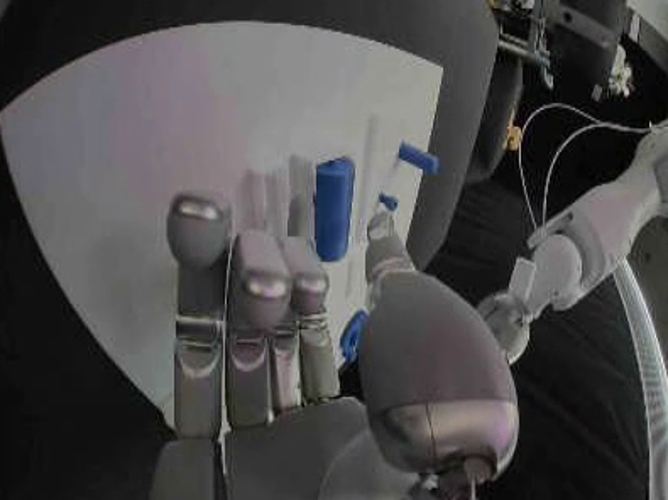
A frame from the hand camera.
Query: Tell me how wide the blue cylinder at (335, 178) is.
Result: approx. 2.4 centimeters
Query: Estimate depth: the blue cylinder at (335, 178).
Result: approx. 13.3 centimeters
